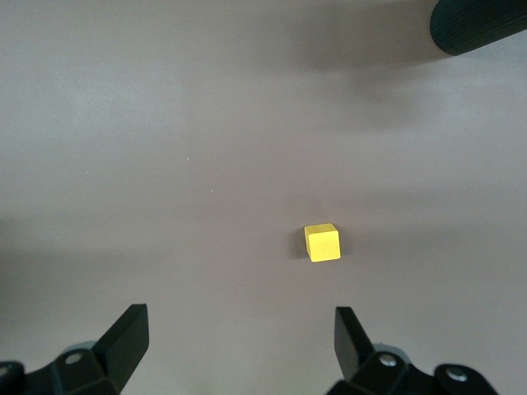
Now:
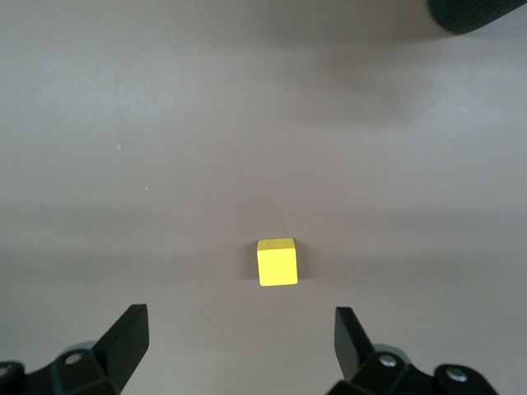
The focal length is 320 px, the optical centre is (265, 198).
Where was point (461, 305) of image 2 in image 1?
[466, 267]
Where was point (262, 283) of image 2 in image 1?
[312, 260]
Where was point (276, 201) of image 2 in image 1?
[317, 194]
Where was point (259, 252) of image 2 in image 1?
[310, 235]
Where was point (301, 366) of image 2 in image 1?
hidden
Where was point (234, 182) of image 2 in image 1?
[283, 181]
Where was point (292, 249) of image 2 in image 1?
[336, 231]
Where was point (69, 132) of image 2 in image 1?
[146, 149]
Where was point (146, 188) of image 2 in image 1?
[211, 191]
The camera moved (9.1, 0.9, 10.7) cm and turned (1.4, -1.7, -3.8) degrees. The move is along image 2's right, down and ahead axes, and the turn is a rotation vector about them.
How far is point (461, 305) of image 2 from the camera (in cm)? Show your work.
In image 1: (466, 267)
Lens distortion: small
With the camera's turn undone = (466, 267) rotated by (-1.4, 1.7, 3.8) degrees = (475, 291)
Shift in x = 475 − 461 = 14 px
Pixels from centre = 475 − 265 = 210 px
Depth = (focal length × move right − pixels from centre × move ahead) ÷ shift = (320 × 9.1 − 210 × 10.7) ÷ 14 = (2912 − 2247) ÷ 14 = 665 ÷ 14 = 47.5 cm
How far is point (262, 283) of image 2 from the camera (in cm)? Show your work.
In image 1: (312, 260)
Lens distortion: small
With the camera's turn undone = (312, 260) rotated by (-1.4, 1.7, 3.8) degrees = (317, 272)
Shift in x = 317 − 262 = 55 px
Pixels from centre = 317 − 265 = 52 px
Depth = (focal length × move right − pixels from centre × move ahead) ÷ shift = (320 × 9.1 − 52 × 10.7) ÷ 55 = (2912 − 556.4) ÷ 55 = 2355.6 ÷ 55 = 42.8 cm
